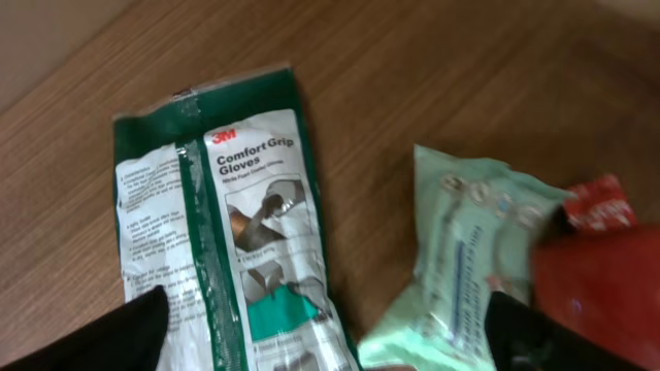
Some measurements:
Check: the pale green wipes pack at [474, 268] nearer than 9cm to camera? Nope.
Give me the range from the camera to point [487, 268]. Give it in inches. Approximately 6.6in.
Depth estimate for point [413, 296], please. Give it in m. Approximately 0.158m.
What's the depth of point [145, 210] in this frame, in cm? Approximately 20.9cm.
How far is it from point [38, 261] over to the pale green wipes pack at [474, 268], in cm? Approximately 27.1cm.
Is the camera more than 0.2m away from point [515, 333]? Nope.
